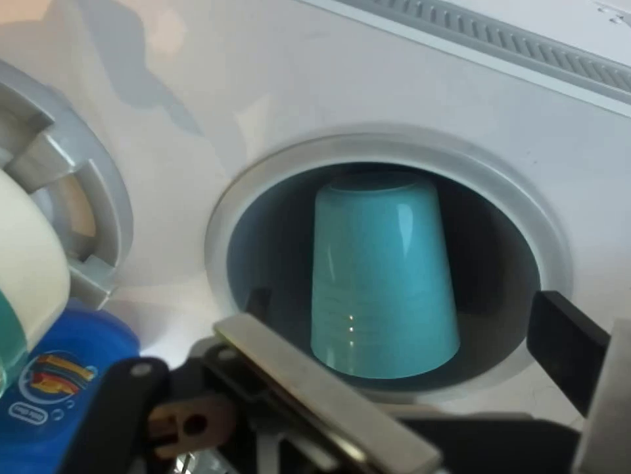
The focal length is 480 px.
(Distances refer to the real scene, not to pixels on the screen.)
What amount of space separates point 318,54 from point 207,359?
105 mm

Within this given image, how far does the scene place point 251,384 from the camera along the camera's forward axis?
3.92 inches

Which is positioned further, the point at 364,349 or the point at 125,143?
the point at 364,349

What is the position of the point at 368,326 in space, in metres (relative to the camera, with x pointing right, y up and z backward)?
(0.024, -0.041, -0.221)

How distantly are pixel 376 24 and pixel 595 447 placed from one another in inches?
5.04

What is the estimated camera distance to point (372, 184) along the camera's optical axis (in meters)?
0.202

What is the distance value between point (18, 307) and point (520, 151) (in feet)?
0.619

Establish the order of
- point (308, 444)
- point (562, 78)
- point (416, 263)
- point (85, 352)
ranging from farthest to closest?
point (85, 352) > point (416, 263) > point (562, 78) > point (308, 444)

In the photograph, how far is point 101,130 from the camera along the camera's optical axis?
19.6 cm

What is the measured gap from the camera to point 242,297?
0.785ft

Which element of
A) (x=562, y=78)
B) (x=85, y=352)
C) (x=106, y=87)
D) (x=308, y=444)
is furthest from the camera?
(x=85, y=352)

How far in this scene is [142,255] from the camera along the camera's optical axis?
9.32 inches

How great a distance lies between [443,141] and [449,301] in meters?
0.085

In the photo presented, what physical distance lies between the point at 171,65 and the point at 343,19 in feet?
0.210

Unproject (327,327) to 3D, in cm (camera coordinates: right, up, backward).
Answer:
(0.6, -4.3, -23.1)

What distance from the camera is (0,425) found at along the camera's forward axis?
22.1cm

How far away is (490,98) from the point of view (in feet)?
0.517

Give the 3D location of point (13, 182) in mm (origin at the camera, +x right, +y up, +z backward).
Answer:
(-115, 21, -184)

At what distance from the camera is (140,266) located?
0.242 meters

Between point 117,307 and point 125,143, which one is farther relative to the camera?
point 117,307

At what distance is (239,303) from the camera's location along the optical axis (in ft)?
0.791

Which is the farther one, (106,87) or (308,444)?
(106,87)

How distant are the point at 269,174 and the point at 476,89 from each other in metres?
0.082
